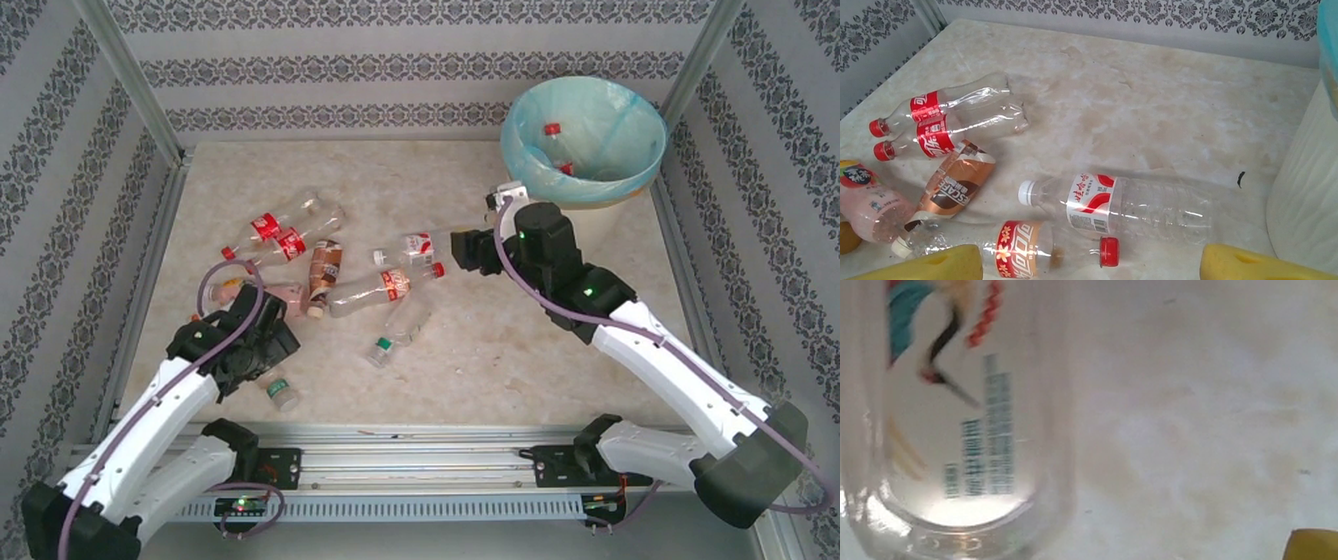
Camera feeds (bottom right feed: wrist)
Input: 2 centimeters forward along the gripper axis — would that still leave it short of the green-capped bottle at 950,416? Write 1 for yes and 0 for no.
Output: 1
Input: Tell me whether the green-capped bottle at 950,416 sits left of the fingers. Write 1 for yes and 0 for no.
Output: 1
